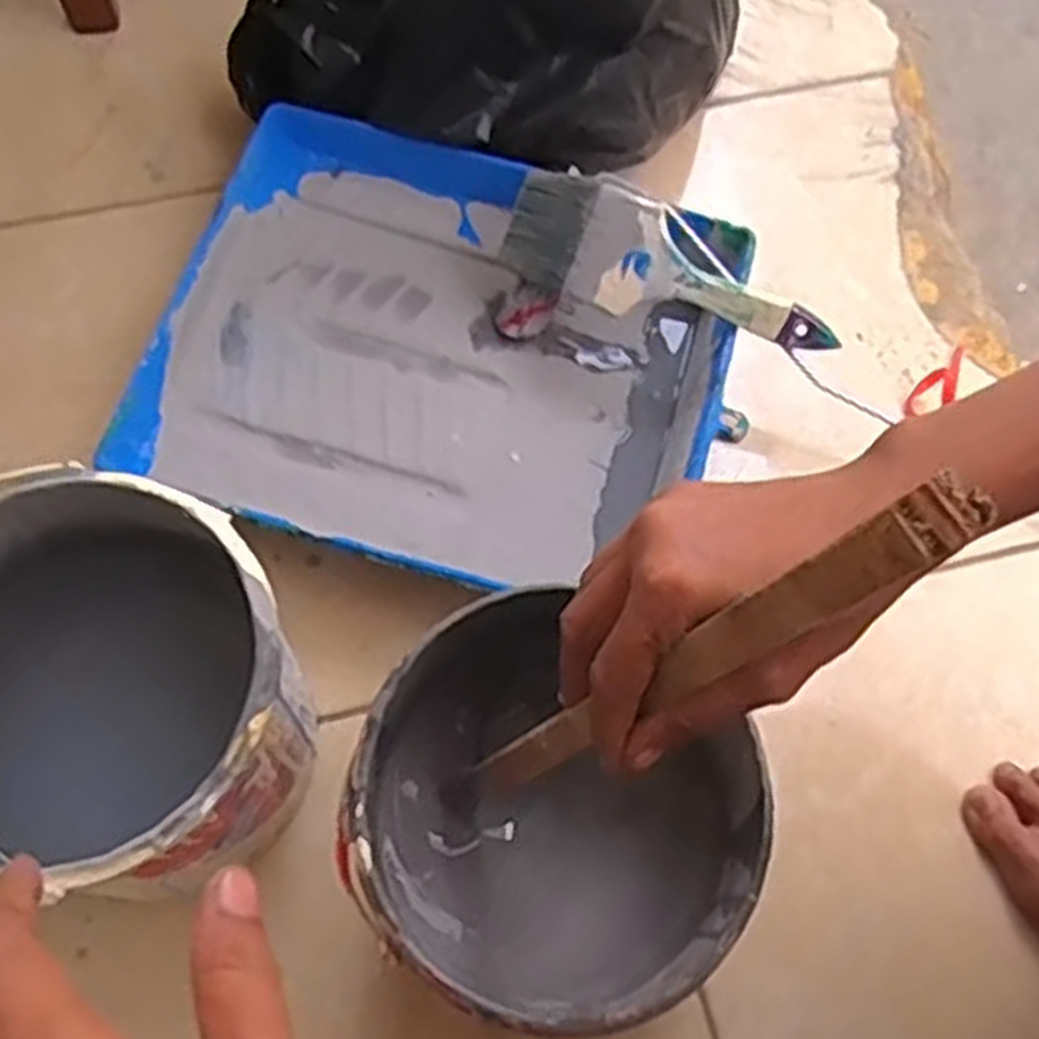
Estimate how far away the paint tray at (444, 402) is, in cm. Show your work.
Edge pixels: (183, 270), (709, 458)
Real size across the view ≈ 36.0 cm
Size in the image = √((709 − 183)² + (458 − 270)²) = 559 px
Focal length ≈ 1060 px
Depth = focal length × real size / size in the image = 1060 × 36.0 / 559 = 68.3 cm
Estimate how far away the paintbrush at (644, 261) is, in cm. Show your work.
Edge pixels: (500, 259), (825, 323)
Real size across the view ≈ 20.4 cm
Size in the image = √((825 − 500)² + (323 − 259)²) = 331 px
Depth = focal length × real size / size in the image = 1060 × 20.4 / 331 = 65.3 cm
